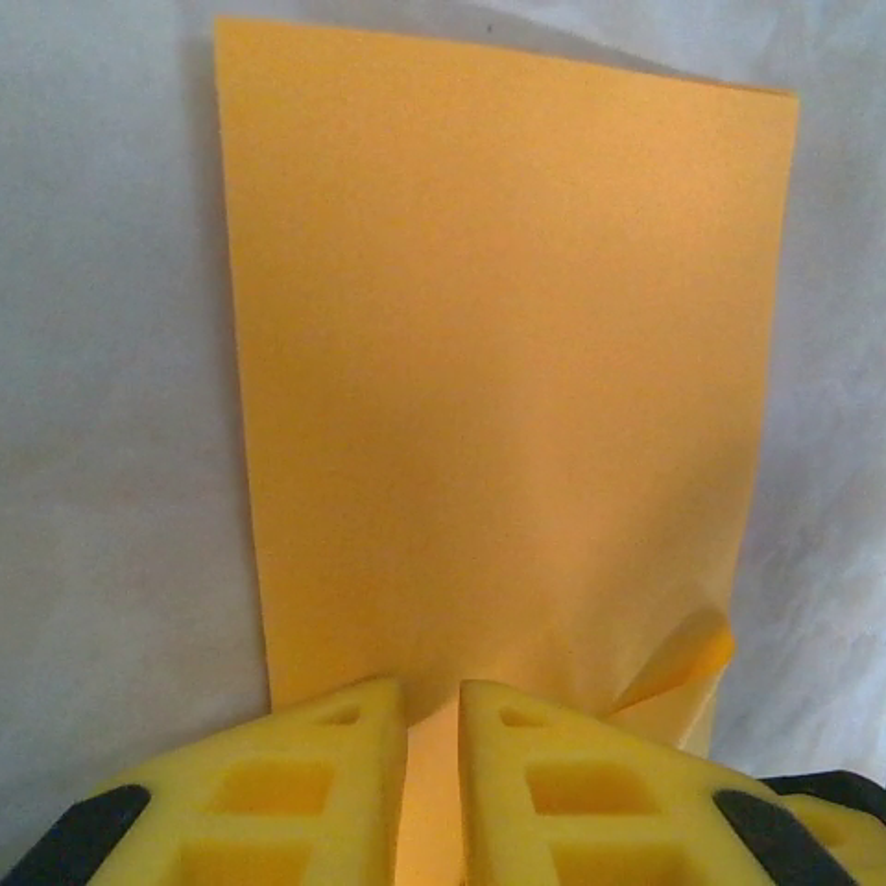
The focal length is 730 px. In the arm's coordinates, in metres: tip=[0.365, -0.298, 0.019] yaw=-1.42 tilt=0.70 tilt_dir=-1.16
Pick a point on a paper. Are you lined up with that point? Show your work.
Paper: at (502, 257)
Spot straight below the gripper: (416, 703)
Offset right in the image ≈ 0.012 m
Offset up in the image ≈ 0.057 m
Image right, in the arm's axes = (cos(yaw), sin(yaw)) = (cos(-1.42), sin(-1.42)) = (0.150, -0.989)
Image up, in the arm's axes = (-sin(yaw), cos(yaw)) = (0.989, 0.150)
Move = offset right · image right + offset up · image up = 0.012 · (0.150, -0.989) + 0.057 · (0.989, 0.150) = (0.058, -0.003) m
Goal = tip + move = (0.365, -0.298) + (0.058, -0.003) = (0.423, -0.301) m
Length of the move = √(0.058² + (-0.003)²) = 0.058 m
Lined up (within 0.02 m)? 0.058 ≥ 0.02, so no
